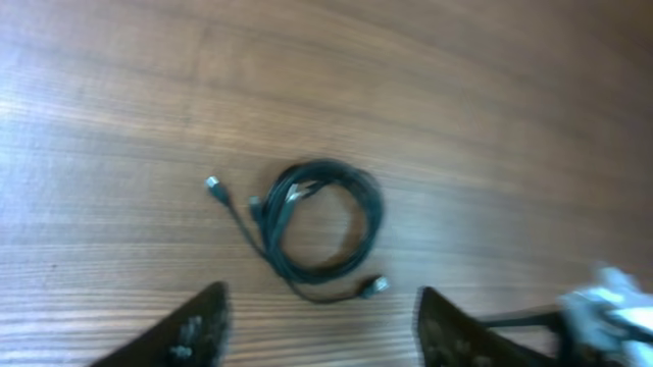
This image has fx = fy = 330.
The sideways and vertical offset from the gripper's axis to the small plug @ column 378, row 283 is 5.3 centimetres to the right and 17.1 centimetres down.
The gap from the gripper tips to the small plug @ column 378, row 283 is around 26.2 centimetres.
